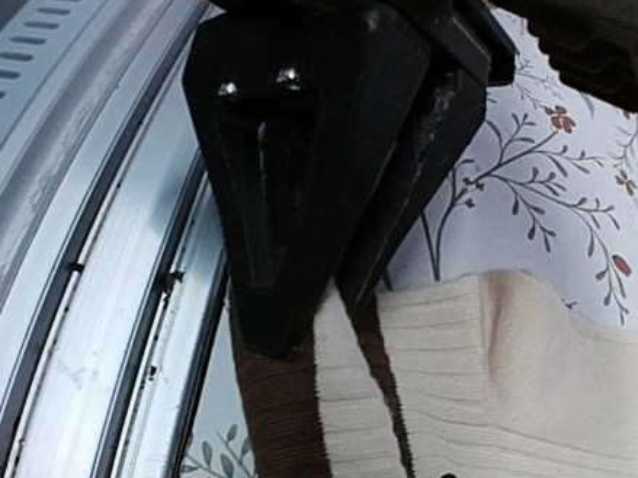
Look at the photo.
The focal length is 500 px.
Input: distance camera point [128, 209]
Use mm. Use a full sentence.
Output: Point [128, 209] sits 148 millimeters from the camera.
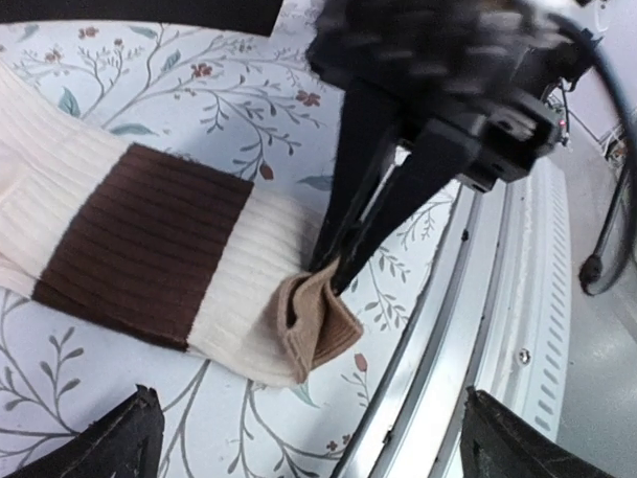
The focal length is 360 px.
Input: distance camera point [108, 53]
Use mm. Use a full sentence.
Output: Point [108, 53] sits 182 millimeters from the camera.
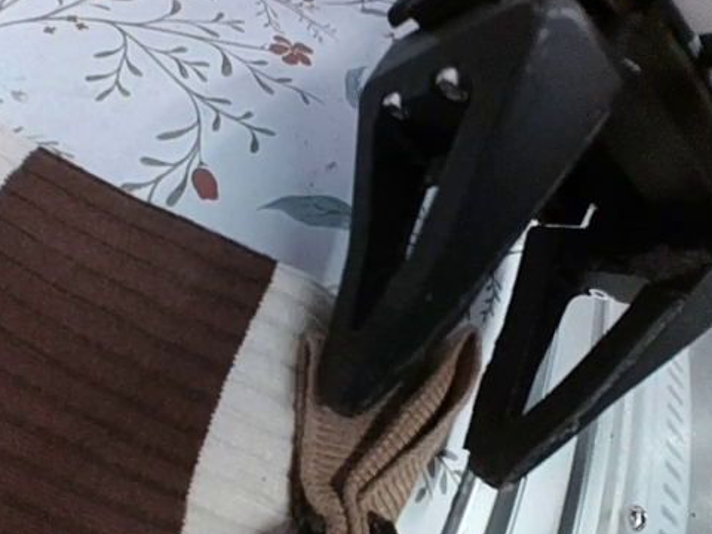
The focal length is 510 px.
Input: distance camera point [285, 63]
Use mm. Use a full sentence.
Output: Point [285, 63] sits 170 millimeters from the camera.
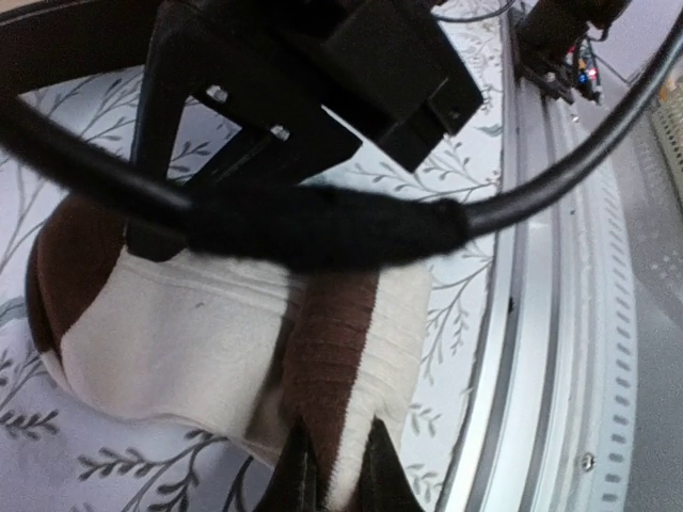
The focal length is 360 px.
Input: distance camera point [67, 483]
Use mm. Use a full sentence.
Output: Point [67, 483] sits 77 millimeters from the camera.
